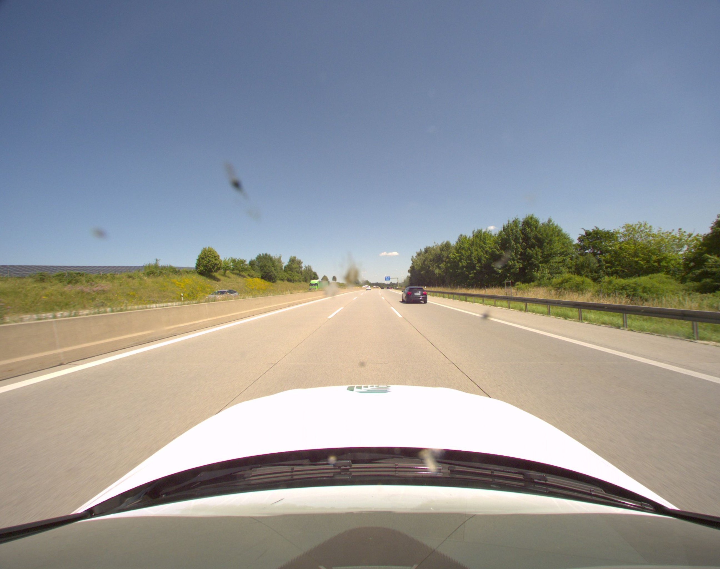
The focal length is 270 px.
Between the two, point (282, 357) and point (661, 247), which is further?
point (661, 247)

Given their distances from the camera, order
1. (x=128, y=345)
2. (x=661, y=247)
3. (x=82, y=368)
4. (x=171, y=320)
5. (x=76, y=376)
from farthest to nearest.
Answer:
(x=661, y=247)
(x=171, y=320)
(x=128, y=345)
(x=82, y=368)
(x=76, y=376)

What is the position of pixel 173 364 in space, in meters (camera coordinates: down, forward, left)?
(1.60, 5.33, 3.80)

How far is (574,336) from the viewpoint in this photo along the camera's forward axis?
25.2ft

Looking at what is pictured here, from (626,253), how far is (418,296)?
115ft

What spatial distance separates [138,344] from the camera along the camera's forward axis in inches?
283

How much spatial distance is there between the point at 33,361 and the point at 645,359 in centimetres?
1190

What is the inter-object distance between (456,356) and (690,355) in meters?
4.83

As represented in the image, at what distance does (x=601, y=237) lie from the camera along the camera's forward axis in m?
43.2

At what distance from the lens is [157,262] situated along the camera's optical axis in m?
47.9

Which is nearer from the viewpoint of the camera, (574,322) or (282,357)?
(282,357)

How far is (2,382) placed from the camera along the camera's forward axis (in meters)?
4.37

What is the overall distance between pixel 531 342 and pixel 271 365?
6393 millimetres

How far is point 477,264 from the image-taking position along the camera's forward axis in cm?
4744

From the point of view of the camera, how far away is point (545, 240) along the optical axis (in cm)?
3724

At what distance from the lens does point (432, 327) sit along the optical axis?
32.1ft

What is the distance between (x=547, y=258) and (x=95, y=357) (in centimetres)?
4551

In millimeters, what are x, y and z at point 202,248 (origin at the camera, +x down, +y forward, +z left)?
(-7555, 59897, 36211)

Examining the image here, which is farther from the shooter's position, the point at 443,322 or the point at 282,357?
the point at 443,322

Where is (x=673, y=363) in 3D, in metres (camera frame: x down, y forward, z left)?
(1.50, 5.07, -5.80)

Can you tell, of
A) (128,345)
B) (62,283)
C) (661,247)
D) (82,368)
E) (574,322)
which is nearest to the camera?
(82,368)

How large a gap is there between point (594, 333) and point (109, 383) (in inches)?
457

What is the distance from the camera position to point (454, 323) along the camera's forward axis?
10.6 meters
